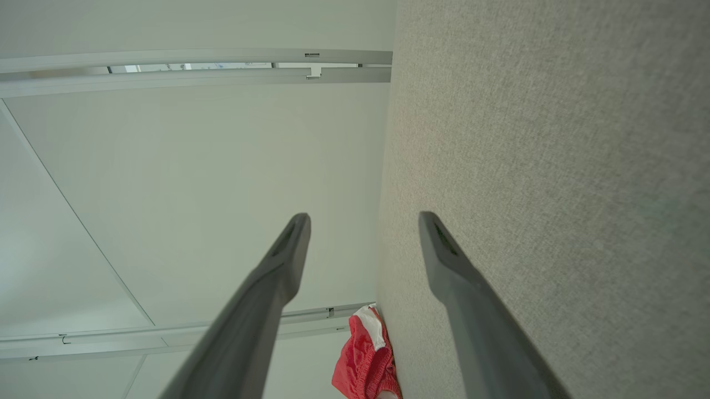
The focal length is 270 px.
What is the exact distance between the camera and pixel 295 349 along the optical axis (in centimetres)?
107.2

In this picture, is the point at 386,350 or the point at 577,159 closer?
the point at 577,159

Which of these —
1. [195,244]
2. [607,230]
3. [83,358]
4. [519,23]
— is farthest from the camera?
[83,358]

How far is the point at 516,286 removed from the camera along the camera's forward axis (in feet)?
0.573

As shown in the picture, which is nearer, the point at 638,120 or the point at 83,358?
the point at 638,120

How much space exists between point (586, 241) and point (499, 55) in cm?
11.6

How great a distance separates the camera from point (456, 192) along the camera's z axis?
0.744ft

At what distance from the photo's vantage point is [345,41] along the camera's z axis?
670mm

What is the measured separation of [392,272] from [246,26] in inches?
24.91

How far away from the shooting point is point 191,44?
630 mm

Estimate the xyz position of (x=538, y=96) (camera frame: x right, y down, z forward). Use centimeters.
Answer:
(9.7, -5.4, 14.2)

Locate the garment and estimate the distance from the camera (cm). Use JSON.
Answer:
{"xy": [363, 360], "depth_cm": 51.6}

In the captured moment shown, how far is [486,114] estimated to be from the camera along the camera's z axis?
0.183m

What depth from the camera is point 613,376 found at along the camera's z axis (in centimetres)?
12.4

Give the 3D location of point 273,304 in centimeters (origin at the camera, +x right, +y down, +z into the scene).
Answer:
(-2.2, 2.9, 7.4)

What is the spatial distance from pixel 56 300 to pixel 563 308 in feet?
4.990

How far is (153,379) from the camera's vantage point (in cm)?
100.0

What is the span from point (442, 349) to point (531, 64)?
272mm
